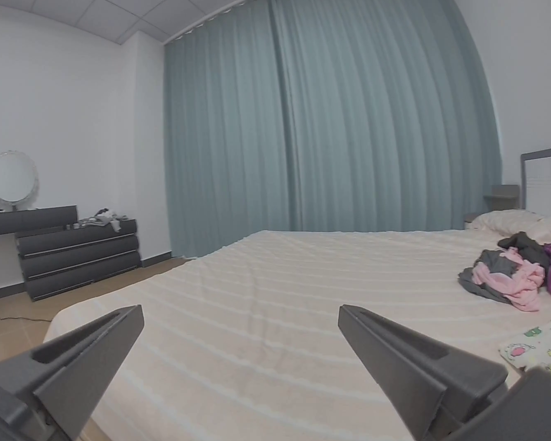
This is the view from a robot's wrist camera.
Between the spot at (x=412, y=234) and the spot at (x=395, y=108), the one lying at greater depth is the spot at (x=395, y=108).
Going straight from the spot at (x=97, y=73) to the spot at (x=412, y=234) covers 3.41 meters.
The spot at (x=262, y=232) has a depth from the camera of 1.65 meters.
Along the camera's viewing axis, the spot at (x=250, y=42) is 1.73 meters out.
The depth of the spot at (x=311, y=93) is 1.65 meters.
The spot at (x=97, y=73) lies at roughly 1.61 meters from the camera.
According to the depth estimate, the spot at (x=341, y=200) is 1.70 meters from the camera.
